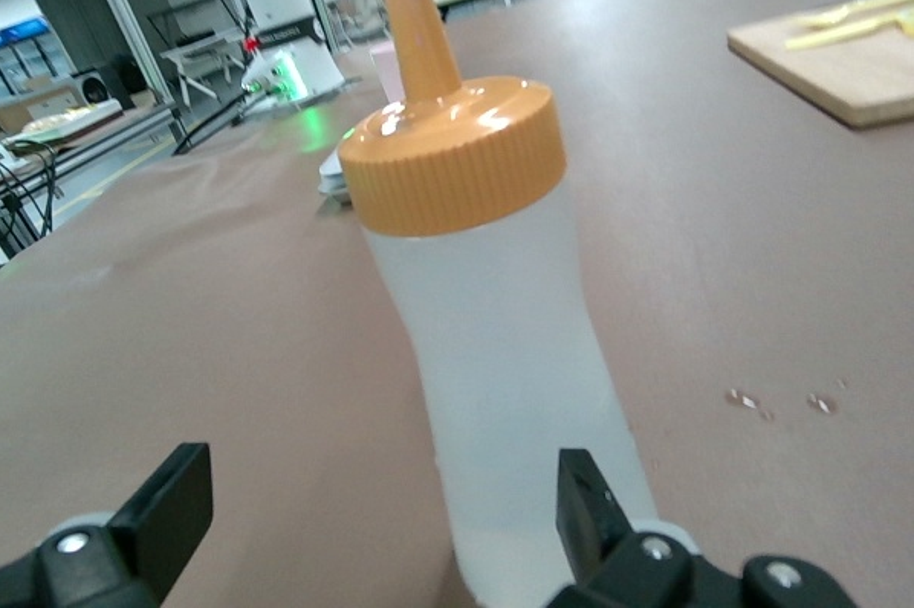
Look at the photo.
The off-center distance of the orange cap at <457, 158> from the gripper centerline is 1.6 cm right.
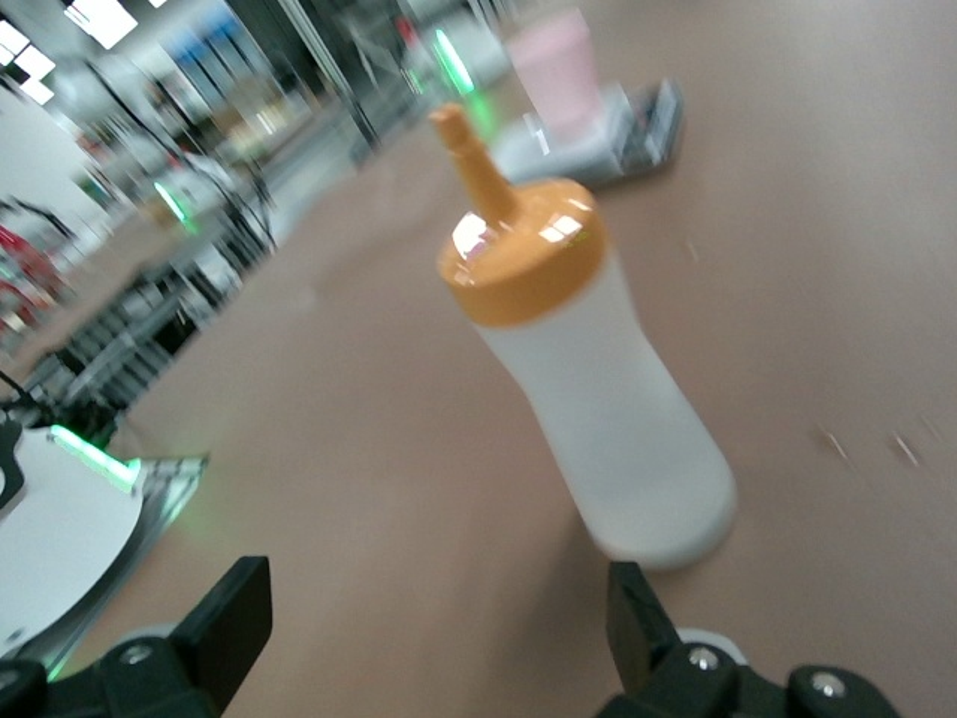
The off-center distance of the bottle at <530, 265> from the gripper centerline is 2.2 cm right.
